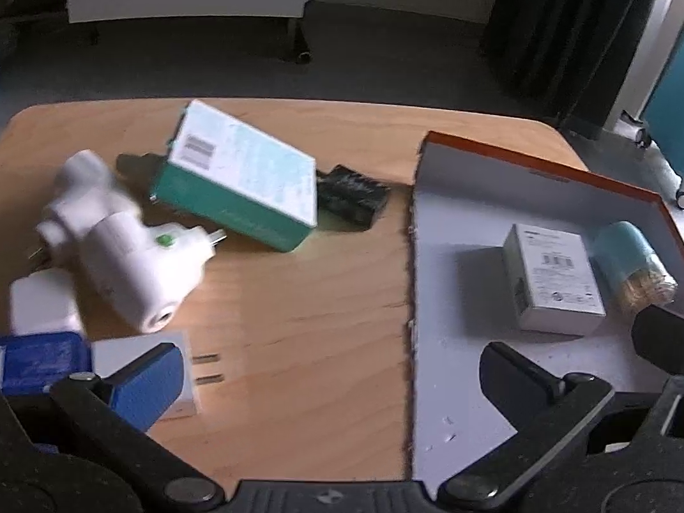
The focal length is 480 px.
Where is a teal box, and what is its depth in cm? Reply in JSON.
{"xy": [240, 180], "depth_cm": 26.6}
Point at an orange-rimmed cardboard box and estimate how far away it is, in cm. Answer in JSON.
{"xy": [546, 170], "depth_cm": 34.0}
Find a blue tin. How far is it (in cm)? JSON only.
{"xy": [10, 365], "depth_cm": 18.3}
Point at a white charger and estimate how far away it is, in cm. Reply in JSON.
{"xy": [41, 305], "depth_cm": 21.5}
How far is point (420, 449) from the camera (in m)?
0.221
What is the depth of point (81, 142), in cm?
34.7
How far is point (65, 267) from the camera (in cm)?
24.1
